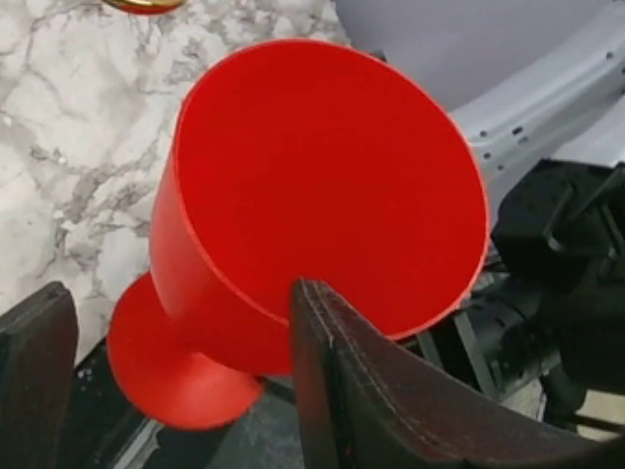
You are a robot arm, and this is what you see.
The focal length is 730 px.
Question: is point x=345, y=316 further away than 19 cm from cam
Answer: no

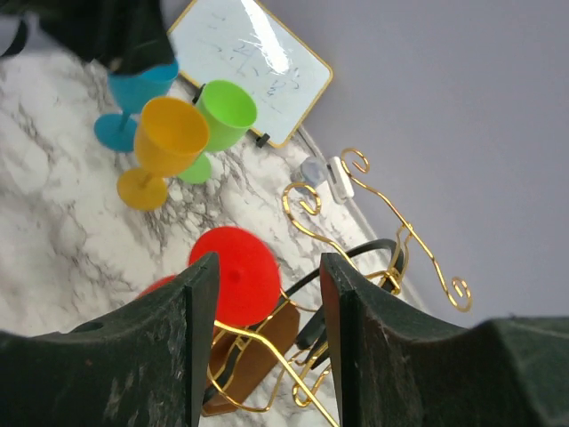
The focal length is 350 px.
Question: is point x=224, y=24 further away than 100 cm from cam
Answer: no

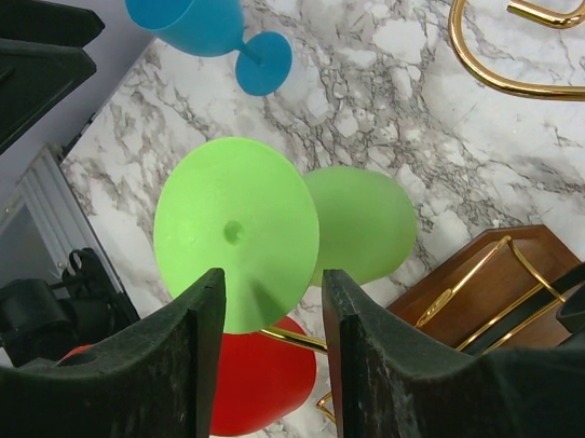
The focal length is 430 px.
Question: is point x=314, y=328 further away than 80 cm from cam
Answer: no

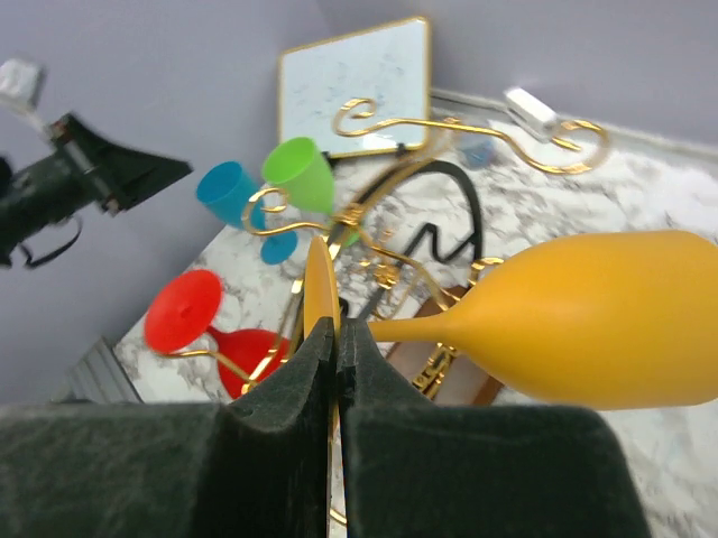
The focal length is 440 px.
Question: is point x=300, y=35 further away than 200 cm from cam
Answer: no

